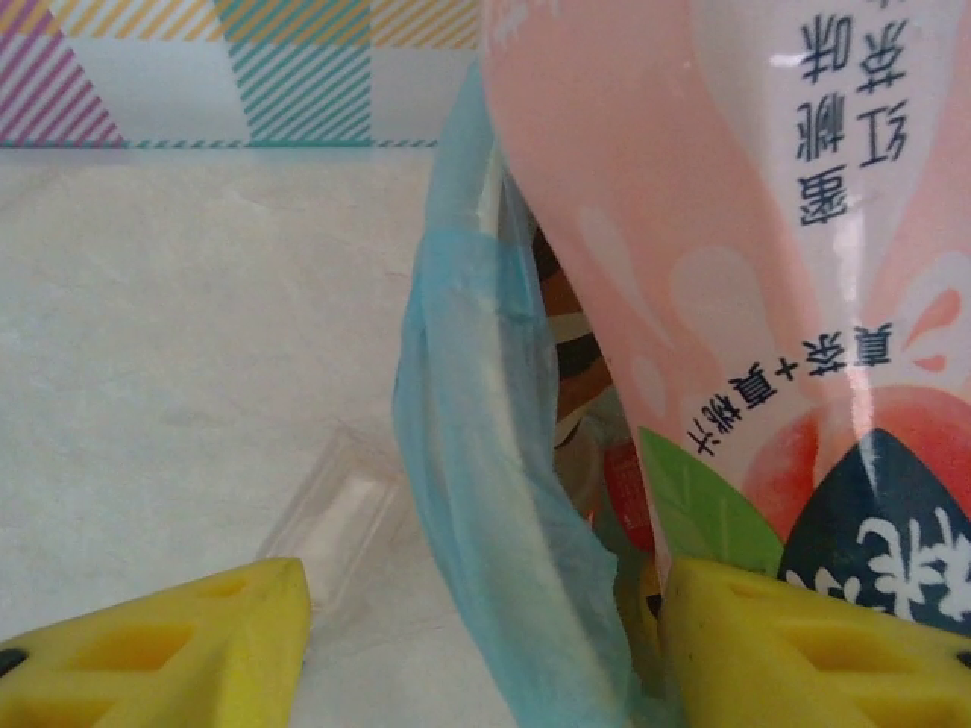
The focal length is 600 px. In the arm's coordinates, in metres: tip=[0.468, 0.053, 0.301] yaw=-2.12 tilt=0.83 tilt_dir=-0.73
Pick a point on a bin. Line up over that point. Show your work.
Bin: pixel (486, 501)
Where the gripper would land: (488, 590)
Gap right in the picture ≈ -0.001 m
Gap up in the picture ≈ 0.012 m
Picture right, in the arm's axes = (cos(yaw), sin(yaw)) = (cos(-2.12), sin(-2.12)) = (-0.522, -0.853)
Picture up, in the arm's axes = (-sin(yaw), cos(yaw)) = (0.853, -0.522)
Move = gap right × picture right + gap up × picture up = -0.001 × (-0.522, -0.853) + 0.012 × (0.853, -0.522) = (0.011, -0.005) m
Target = tip + move = (0.468, 0.053) + (0.011, -0.005) = (0.479, 0.048) m
Distance to move = √(0.011² + (-0.005)²) = 0.012 m
Already lined up (within 0.02 m)? 0.012 < 0.02, so yes
